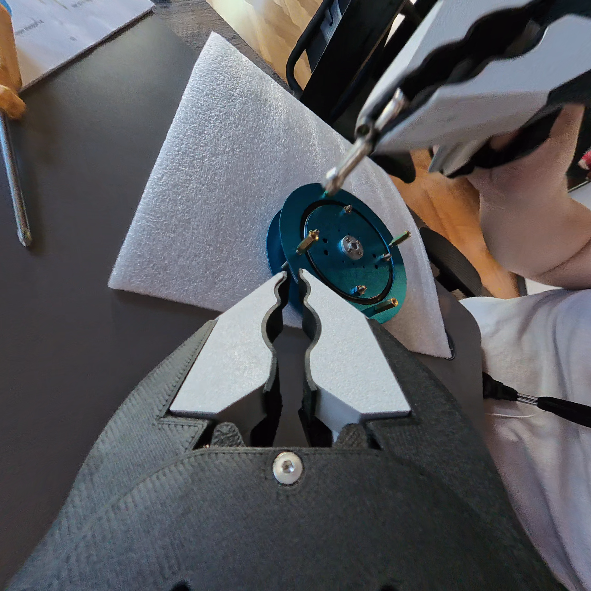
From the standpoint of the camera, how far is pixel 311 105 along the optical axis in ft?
1.81

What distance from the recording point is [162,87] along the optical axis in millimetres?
193

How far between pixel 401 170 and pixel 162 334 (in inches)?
44.38

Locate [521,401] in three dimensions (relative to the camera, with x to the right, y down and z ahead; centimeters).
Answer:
(23.7, 11.2, 26.0)

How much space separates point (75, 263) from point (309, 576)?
0.15 m

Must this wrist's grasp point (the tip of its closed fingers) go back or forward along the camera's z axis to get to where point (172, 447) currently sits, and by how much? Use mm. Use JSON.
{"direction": "back", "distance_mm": 95}

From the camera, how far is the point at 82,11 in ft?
0.59

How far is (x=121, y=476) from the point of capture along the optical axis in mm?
53

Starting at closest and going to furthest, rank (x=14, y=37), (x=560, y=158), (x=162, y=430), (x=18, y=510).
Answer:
(x=162, y=430) < (x=18, y=510) < (x=14, y=37) < (x=560, y=158)

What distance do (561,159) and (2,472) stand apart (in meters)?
0.35

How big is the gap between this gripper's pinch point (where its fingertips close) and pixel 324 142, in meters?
0.21

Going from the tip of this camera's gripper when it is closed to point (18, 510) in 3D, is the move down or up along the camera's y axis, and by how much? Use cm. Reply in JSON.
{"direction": "down", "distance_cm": 9.1}

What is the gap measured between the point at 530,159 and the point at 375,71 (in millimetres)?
1434

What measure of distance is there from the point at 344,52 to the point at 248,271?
1.800 feet

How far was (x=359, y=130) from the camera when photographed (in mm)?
106

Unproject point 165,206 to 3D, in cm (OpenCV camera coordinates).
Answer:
(-8.2, -5.6, 15.5)

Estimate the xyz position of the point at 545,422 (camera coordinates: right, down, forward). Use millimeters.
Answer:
(254, 129, 251)

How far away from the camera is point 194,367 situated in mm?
77

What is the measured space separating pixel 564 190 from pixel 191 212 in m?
0.33

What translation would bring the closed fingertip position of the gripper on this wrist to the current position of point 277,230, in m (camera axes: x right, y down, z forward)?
(-0.012, -0.032, 0.024)

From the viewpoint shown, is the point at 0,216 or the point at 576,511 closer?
the point at 0,216

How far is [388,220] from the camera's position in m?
0.28

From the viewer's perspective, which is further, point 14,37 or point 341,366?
point 14,37

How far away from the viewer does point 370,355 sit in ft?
0.26

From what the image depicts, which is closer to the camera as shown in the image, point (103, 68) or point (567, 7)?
point (567, 7)

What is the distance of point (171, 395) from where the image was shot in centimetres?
6.9

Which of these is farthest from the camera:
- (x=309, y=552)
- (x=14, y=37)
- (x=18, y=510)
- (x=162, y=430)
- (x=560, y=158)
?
(x=560, y=158)
